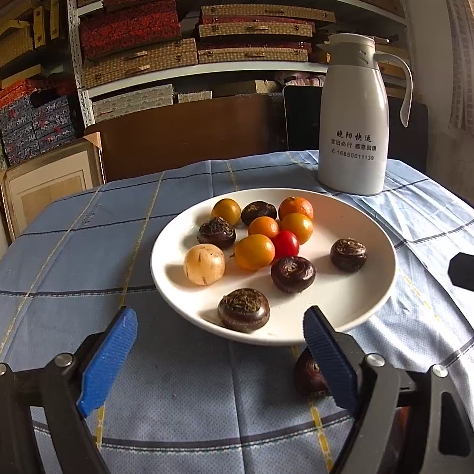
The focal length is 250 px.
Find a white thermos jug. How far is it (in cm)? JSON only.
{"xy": [354, 115], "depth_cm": 32.9}
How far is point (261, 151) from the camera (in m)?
1.135
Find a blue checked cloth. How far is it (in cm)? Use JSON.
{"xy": [207, 420], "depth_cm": 14.2}
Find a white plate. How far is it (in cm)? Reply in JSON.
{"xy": [347, 299], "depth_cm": 20.6}
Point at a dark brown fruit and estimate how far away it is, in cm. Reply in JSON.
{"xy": [244, 310], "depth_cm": 18.0}
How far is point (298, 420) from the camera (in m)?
0.134
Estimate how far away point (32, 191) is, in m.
0.981
